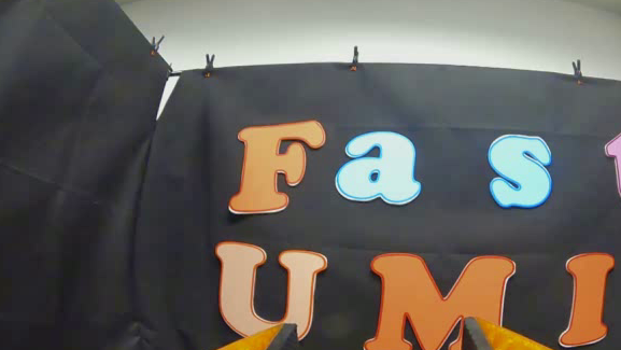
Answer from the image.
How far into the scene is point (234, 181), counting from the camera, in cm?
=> 107.6 cm
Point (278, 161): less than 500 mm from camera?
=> no
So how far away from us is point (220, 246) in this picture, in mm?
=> 979 mm
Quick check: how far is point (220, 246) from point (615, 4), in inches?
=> 138.9 in
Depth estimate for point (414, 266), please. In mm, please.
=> 820 mm
